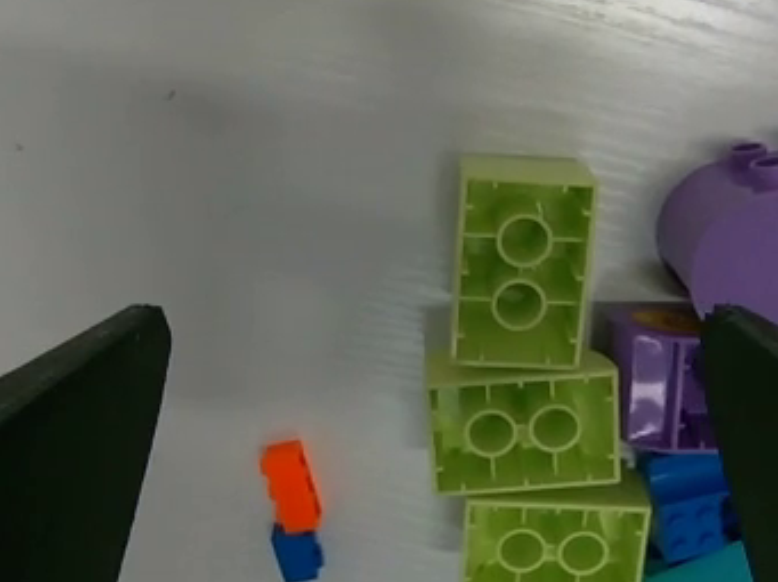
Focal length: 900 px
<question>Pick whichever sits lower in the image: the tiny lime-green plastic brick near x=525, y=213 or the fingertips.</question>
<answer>The fingertips</answer>
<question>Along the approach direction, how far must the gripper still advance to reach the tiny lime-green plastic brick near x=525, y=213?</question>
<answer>~51 millimetres</answer>
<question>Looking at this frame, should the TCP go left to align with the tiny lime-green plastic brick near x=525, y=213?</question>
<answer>No</answer>
